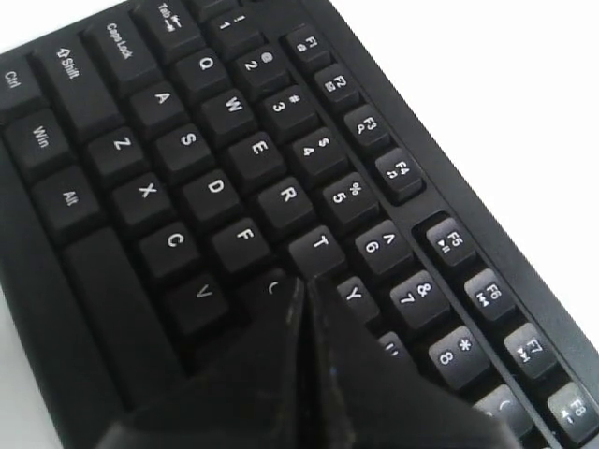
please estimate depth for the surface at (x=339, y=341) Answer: 3.2in
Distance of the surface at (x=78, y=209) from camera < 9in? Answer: yes
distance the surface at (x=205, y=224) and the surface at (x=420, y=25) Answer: 5.2in
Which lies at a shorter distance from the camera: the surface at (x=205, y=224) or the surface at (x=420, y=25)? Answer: the surface at (x=205, y=224)
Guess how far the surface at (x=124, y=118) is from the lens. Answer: 6.1in
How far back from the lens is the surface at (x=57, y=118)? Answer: 6.1in
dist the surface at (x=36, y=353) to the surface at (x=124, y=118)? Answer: 3.0in
